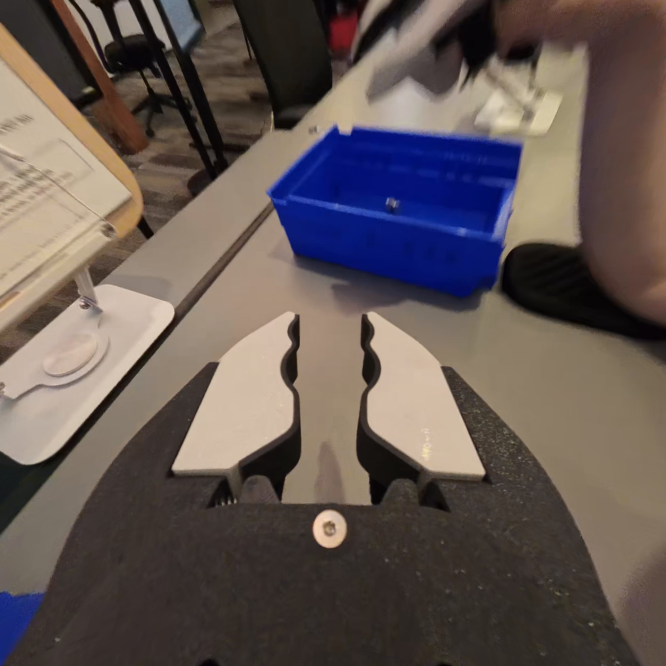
- What depth would a depth sensor at the camera report for point x=333, y=162? [metres] No need to be exact. Return JSON.
- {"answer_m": 0.48}
- Is the wood-edged board at x=52, y=170 more than 0.2m from where the picture was taken? Return JSON.
- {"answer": true}
- Camera-to-point x=458, y=331 range? [metres] No need to be exact. Return JSON.
- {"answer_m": 0.34}
- Point x=449, y=292 vs point x=472, y=402: is the first one nearer the camera? Return JSON.
- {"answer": false}
